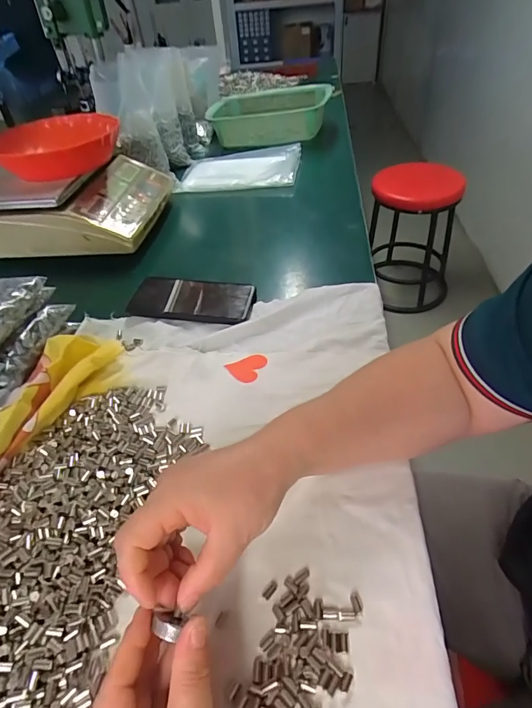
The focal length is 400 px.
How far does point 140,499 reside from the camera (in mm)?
339

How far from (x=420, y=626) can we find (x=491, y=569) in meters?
0.21

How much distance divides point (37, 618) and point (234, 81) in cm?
140.4

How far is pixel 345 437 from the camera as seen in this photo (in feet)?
0.92

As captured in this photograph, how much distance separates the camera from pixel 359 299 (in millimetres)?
518

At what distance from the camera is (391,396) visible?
0.31 meters

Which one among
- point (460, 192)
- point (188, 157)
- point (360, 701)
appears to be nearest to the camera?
point (360, 701)

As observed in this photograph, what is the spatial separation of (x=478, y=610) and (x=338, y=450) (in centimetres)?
30.1

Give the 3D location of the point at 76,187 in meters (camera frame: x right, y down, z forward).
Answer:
(-0.293, -0.259, 0.624)

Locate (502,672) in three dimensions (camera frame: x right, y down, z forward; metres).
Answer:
(0.245, 0.331, 0.417)

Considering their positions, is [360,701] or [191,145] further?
[191,145]

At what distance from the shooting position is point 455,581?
0.43 metres

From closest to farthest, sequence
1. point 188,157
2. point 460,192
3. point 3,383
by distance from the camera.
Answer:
point 3,383
point 188,157
point 460,192

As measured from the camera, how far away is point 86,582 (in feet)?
0.96

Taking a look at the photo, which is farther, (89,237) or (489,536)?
(89,237)

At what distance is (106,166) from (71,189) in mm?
119

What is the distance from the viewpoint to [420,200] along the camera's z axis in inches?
53.10

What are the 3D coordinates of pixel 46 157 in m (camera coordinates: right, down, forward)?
(-0.335, -0.301, 0.616)

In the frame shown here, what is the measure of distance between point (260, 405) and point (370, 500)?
5.53 inches

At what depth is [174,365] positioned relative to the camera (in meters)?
0.45

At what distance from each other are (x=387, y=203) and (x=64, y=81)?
1125 mm

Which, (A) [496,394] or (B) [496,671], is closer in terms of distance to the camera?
(A) [496,394]

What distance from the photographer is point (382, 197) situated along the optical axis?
4.585 feet
